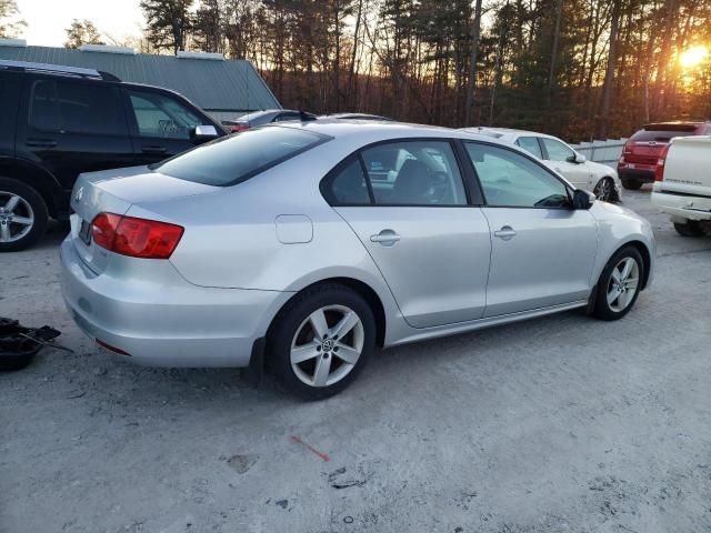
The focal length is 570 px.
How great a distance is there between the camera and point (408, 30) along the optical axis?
137 feet

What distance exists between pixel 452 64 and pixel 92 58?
26651mm

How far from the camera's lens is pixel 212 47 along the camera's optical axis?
47.3m

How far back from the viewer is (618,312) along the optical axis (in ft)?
16.2

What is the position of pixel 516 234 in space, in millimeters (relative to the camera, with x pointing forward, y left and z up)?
(3928, -1114, 220)

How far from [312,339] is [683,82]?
166 feet

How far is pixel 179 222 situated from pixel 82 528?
1350mm

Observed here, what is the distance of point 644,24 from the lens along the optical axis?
39.0m

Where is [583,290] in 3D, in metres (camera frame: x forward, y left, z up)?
(4.59, -1.85, -0.19)

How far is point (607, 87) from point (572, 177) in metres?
25.6

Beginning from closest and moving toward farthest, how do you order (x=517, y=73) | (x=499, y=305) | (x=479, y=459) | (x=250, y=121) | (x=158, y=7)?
1. (x=479, y=459)
2. (x=499, y=305)
3. (x=250, y=121)
4. (x=517, y=73)
5. (x=158, y=7)

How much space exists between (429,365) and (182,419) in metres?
1.67

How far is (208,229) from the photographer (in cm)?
274

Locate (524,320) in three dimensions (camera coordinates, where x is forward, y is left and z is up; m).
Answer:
(4.48, -1.34, -0.43)

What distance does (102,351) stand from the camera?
3.74 metres

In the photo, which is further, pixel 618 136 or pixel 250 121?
pixel 618 136

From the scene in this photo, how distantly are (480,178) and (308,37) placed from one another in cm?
4223

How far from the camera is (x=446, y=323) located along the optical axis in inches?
147

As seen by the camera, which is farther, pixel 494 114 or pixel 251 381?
pixel 494 114

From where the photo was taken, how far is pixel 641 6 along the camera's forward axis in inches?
1454

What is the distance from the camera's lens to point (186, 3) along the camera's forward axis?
153 feet

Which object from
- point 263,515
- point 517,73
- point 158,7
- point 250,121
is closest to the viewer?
point 263,515

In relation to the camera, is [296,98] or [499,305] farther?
[296,98]
